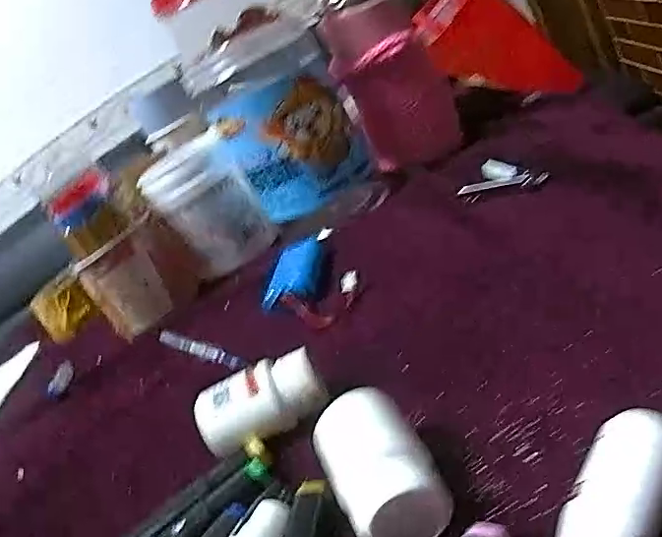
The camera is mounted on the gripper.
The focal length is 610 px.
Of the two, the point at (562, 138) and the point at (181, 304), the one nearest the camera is the point at (562, 138).
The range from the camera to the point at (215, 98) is 17.0 in.
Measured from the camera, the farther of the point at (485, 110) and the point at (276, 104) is the point at (485, 110).
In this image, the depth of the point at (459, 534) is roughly 7.1 in.
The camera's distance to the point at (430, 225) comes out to 15.3 in.
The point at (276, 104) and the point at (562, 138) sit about 7.7 in from each other.
